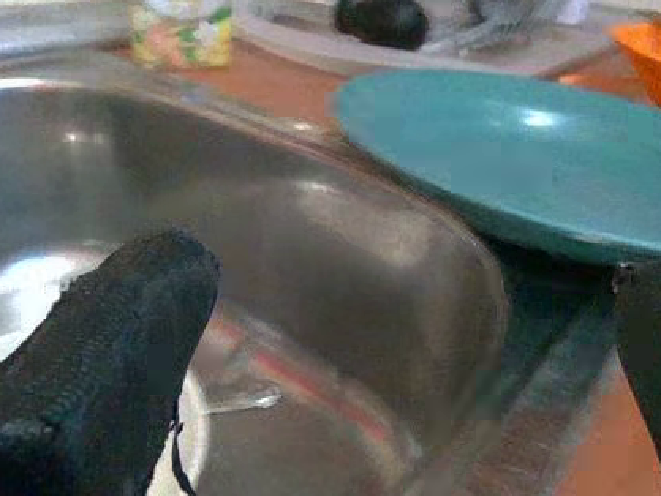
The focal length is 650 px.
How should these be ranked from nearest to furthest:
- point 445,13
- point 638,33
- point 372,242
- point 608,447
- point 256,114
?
1. point 608,447
2. point 372,242
3. point 256,114
4. point 638,33
5. point 445,13

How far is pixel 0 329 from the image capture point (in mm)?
437

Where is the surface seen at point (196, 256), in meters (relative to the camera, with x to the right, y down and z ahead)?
(-0.020, 0.001, 0.095)

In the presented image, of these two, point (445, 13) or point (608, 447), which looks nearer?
point (608, 447)

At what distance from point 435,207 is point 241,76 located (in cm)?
24.9

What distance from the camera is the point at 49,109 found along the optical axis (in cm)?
42.4

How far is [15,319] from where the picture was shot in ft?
1.460

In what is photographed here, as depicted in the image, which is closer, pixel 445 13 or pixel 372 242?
pixel 372 242

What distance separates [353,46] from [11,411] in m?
0.480

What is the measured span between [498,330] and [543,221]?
0.146ft

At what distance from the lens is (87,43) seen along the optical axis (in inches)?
19.70

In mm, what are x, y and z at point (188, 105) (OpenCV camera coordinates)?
(-90, -92, 409)

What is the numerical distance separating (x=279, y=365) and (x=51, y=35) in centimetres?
30.5

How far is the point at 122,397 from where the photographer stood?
71mm

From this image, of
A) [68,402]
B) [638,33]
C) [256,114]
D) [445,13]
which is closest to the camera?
[68,402]

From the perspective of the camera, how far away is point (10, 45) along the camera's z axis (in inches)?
18.04

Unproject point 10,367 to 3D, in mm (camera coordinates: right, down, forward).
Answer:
(-32, 12, 67)

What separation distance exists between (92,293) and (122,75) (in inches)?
16.00

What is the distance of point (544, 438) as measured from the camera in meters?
0.179

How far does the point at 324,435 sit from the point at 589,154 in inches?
8.84

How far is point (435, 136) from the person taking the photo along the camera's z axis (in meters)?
0.352

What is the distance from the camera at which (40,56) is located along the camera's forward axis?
46.2 cm

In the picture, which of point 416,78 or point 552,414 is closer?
point 552,414
